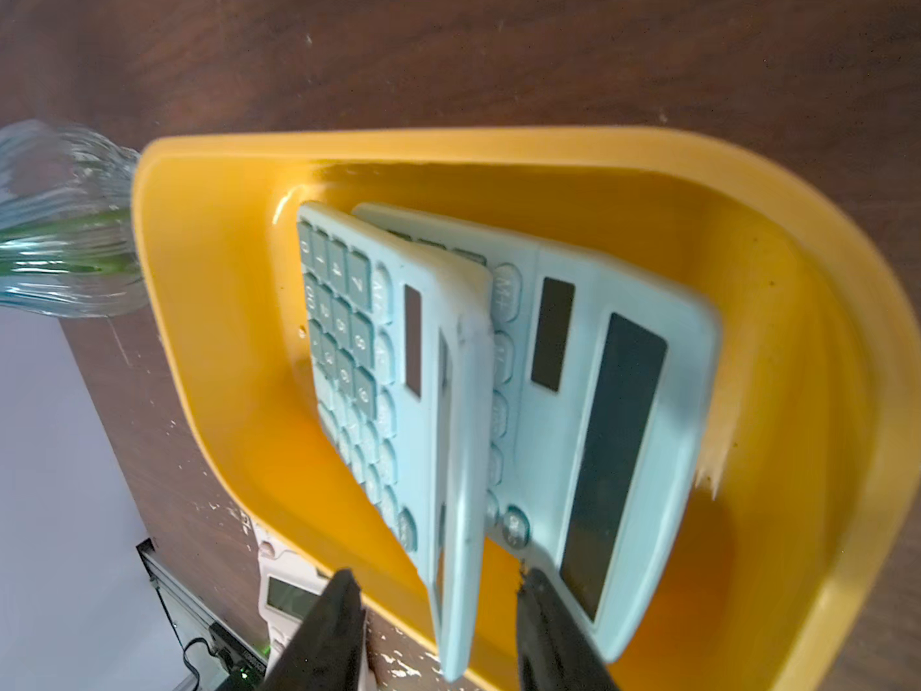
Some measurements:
[request] how far is the calculator near (398, 329) in front of gripper along the direction its pointing
[reply] around 0.060 meters
[request] In the gripper's camera frame: up or down to point at the calculator near (398, 329)?
[reply] up
[request] What lateral offset separates the calculator near (398, 329) from the gripper's fingertips?
[reply] 0.011 meters to the left
